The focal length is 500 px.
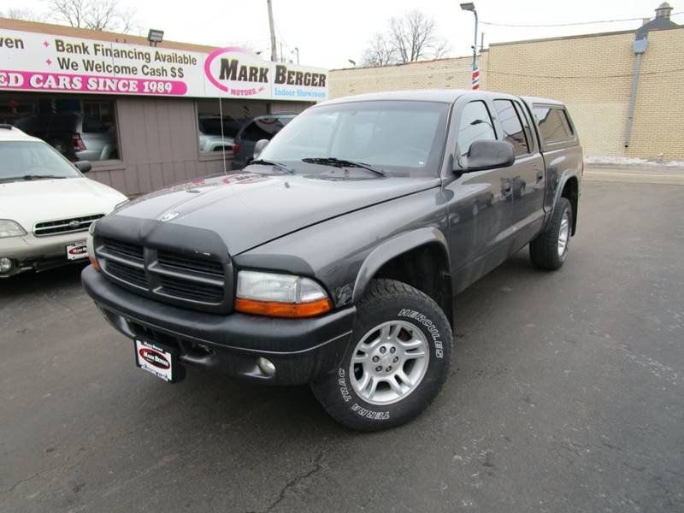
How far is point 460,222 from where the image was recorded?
3.13 metres

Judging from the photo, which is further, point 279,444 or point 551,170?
point 551,170

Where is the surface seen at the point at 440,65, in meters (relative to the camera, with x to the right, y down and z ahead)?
(5.08, -9.83, 25.72)

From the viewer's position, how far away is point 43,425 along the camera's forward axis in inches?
111

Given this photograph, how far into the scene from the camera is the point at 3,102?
873cm

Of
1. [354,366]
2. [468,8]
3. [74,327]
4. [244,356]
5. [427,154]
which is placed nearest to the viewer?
[244,356]

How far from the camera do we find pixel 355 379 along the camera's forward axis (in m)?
2.57

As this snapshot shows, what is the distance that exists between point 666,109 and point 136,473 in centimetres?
2376

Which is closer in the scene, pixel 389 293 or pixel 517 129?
pixel 389 293

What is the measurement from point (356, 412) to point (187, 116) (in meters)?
9.81

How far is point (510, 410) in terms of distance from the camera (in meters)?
2.86

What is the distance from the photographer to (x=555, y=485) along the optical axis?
2.27 meters

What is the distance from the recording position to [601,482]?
2.28 m

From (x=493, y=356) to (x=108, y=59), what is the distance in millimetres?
8831

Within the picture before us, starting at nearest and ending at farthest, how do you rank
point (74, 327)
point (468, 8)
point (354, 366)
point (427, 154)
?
point (354, 366) → point (427, 154) → point (74, 327) → point (468, 8)

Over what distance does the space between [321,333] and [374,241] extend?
558 millimetres

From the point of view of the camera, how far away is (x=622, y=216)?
884cm

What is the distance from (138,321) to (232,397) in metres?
0.88

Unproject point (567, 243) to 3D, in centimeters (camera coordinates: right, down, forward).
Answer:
(258, -15, 572)

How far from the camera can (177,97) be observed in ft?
34.8

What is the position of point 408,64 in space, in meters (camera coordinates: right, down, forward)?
(3.58, -10.37, 27.00)

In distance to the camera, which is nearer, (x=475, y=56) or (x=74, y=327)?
(x=74, y=327)

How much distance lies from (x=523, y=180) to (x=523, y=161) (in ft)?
0.61
